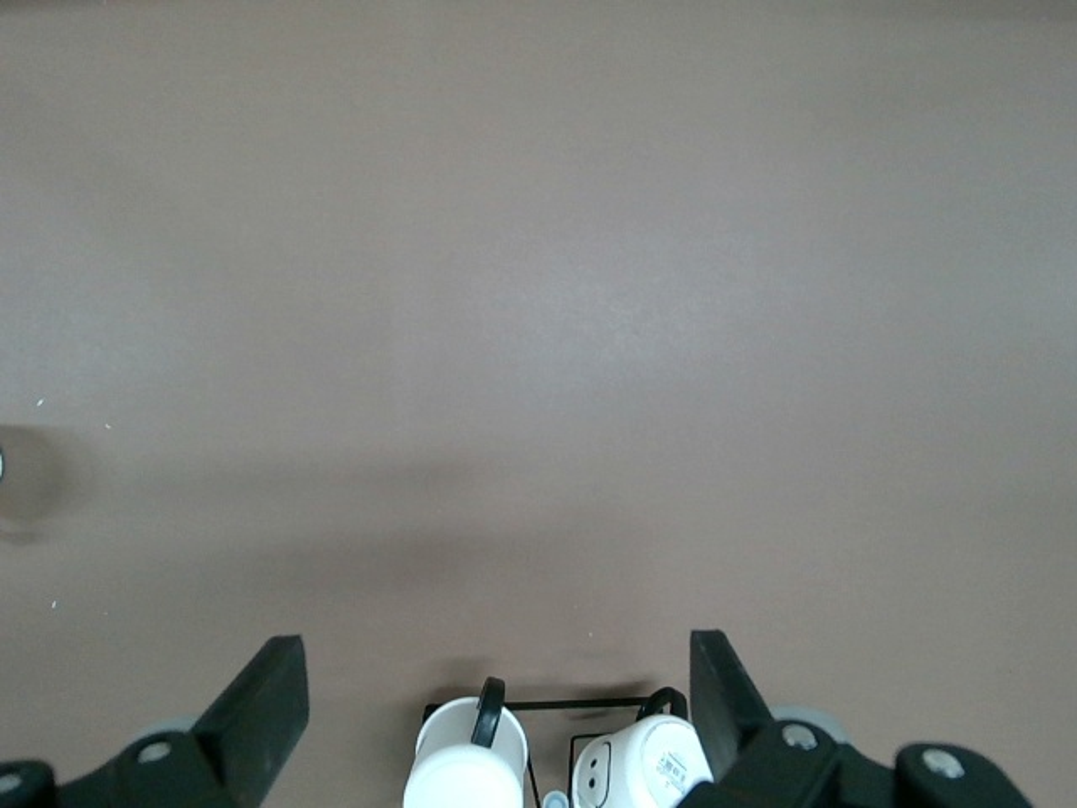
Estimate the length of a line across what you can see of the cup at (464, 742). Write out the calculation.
Real span ≈ 8.6 cm
Endpoints: (418, 742), (525, 742)
Span in the image = 525 - 418 = 107 px
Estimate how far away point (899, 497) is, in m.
0.624
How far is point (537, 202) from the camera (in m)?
0.592
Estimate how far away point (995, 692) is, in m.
0.641
